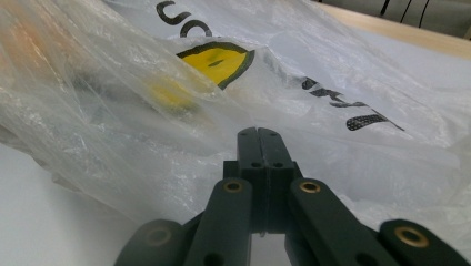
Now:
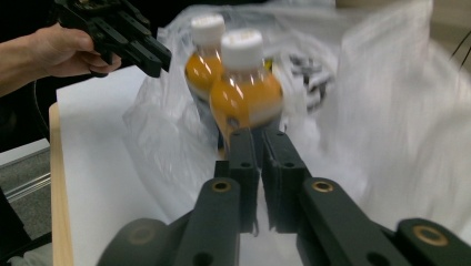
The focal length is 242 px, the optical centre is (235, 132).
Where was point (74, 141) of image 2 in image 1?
out of view
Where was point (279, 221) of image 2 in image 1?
on the gripper
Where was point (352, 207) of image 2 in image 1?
on the gripper
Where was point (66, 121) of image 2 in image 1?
out of view
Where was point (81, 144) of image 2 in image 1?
out of view
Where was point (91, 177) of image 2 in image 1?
out of view
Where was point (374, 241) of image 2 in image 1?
on the gripper
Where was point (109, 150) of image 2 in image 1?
out of view
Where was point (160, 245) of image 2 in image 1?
on the gripper
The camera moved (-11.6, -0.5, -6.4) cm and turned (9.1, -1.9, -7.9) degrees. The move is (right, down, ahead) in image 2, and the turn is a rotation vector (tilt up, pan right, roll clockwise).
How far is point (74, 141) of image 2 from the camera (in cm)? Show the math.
Same point in image 1: out of view, so can't triangulate
Estimated depth ≈ 36.7 cm
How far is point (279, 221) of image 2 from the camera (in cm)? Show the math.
Same point in image 1: it moves with the camera, so can't triangulate
Estimated depth ≈ 7.6 cm
